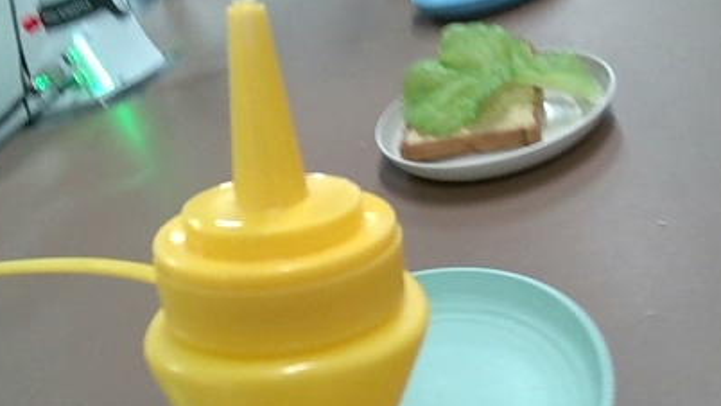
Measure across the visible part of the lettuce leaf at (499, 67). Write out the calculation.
Real size ≈ 14.2 cm
Opposite edges: (404, 89), (568, 52)
Size in the image = sqrt((568 - 404)^2 + (89 - 52)^2) = 168 px
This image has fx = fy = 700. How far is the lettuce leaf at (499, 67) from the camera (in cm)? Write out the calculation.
Distance from the camera = focal length * real size / size in the image = 700 * 14.2 / 168 = 59.2 cm
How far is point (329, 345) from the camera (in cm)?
9.9
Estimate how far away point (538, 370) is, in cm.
35.2
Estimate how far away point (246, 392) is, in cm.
9.7
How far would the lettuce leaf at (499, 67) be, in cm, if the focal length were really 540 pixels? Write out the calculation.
Distance from the camera = focal length * real size / size in the image = 540 * 14.2 / 168 = 45.6 cm
